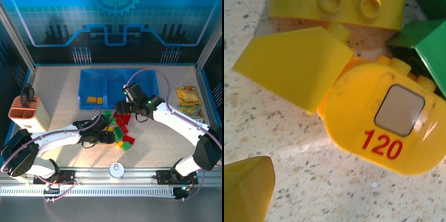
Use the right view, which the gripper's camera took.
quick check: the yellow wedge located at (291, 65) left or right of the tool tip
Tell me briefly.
To center on the yellow wedge located at (291, 65), the arm must translate left.
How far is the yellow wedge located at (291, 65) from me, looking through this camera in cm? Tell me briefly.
The yellow wedge located at (291, 65) is at a depth of 8.5 cm.
